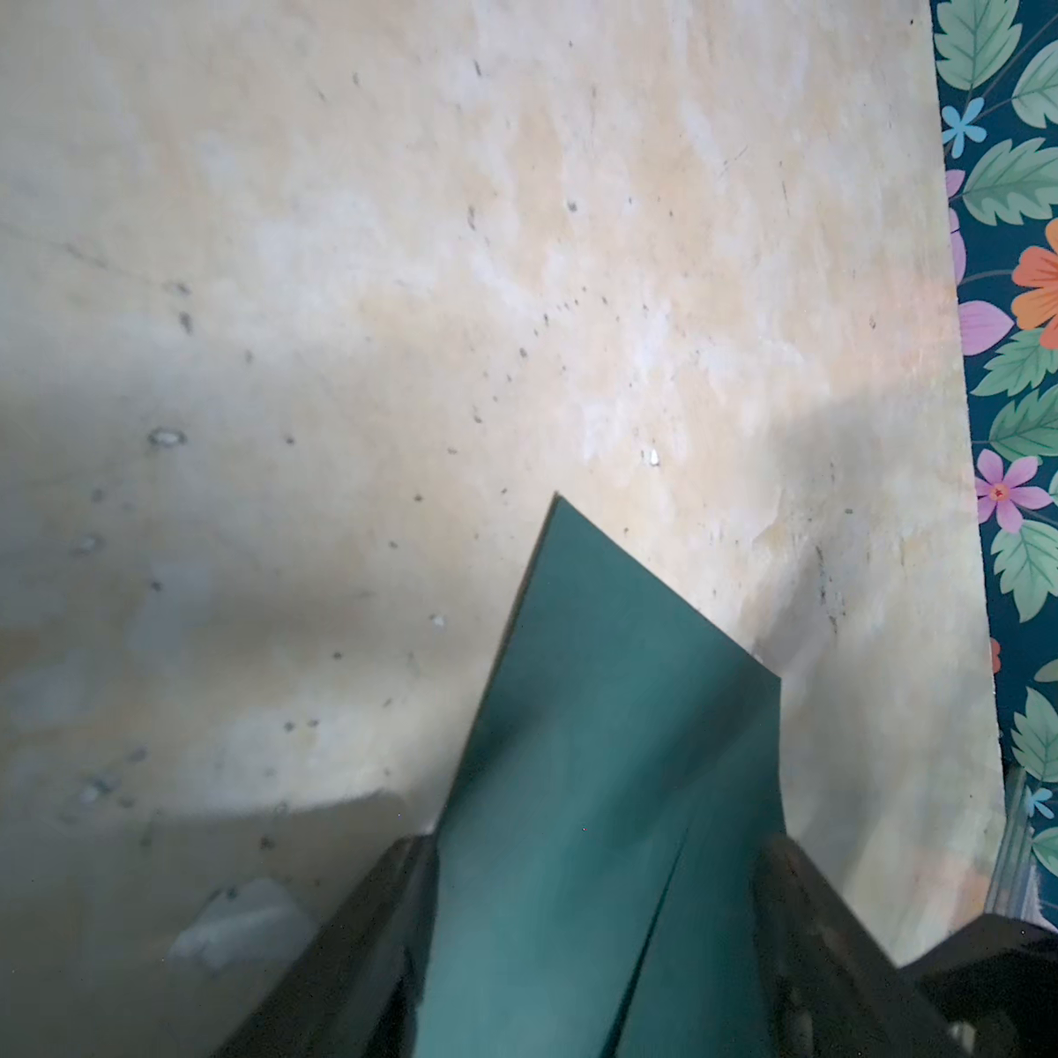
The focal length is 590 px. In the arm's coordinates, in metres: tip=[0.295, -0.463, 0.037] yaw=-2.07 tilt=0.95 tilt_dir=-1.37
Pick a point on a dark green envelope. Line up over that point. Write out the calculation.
Dark green envelope: at (610, 817)
Where the gripper would land: (536, 835)
Error right in the image ≈ 0.022 m
Error up in the image ≈ -0.003 m
Image right, in the arm's axes = (cos(yaw), sin(yaw)) = (cos(-2.07), sin(-2.07)) = (-0.479, -0.878)
Image up, in the arm's axes = (-sin(yaw), cos(yaw)) = (0.878, -0.479)
Move = error right · image right + error up · image up = 0.022 · (-0.479, -0.878) + (-0.003) · (0.878, -0.479) = (-0.013, -0.018) m
Goal = tip + move = (0.295, -0.463) + (-0.013, -0.018) = (0.282, -0.481) m
Length of the move = √((-0.013)² + (-0.018)²) = 0.022 m
Lined up before moving (within 0.02 m)? 0.022 ≥ 0.02, so no
